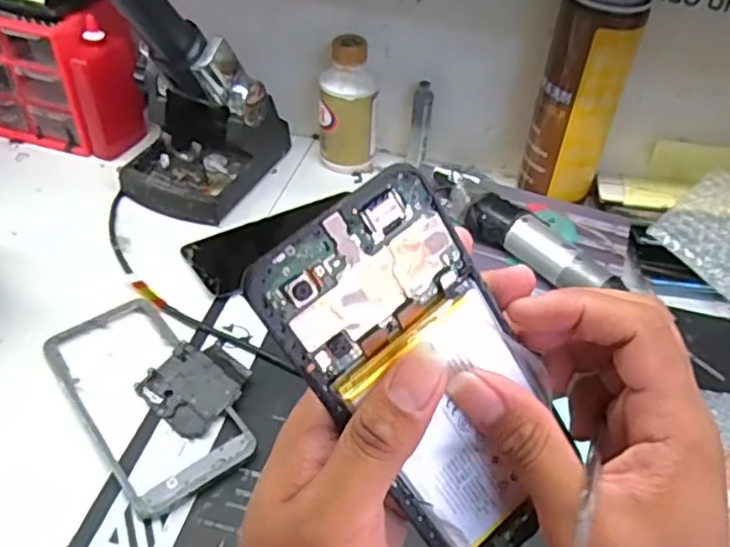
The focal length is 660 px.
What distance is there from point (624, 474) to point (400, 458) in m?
0.08

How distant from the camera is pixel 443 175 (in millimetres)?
565

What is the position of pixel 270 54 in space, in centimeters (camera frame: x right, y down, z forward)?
(-9.1, -21.4, 65.2)

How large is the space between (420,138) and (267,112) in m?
0.14

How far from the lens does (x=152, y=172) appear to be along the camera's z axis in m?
0.59

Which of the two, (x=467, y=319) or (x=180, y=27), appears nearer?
(x=467, y=319)

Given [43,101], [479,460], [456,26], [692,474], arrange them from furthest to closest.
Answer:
[43,101], [456,26], [479,460], [692,474]

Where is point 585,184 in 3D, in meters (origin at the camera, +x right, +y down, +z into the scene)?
(0.193, -0.078, 0.568)

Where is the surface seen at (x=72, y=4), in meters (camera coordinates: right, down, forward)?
(-0.245, -0.226, 0.573)

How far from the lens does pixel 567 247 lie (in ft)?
1.53

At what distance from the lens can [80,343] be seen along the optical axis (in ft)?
1.54

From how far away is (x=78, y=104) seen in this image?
586mm

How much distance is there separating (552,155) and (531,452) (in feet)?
1.21

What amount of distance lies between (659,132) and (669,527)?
0.44 meters

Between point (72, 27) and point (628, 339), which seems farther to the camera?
point (72, 27)

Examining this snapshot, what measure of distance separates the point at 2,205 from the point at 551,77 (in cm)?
46.5

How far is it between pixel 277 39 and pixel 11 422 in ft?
1.32

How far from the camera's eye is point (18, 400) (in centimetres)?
48.8

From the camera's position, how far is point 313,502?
212 mm

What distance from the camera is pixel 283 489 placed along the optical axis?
0.22m

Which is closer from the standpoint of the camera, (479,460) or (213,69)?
(479,460)

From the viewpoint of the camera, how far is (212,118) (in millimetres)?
602

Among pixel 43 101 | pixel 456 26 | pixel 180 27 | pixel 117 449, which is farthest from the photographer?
pixel 43 101
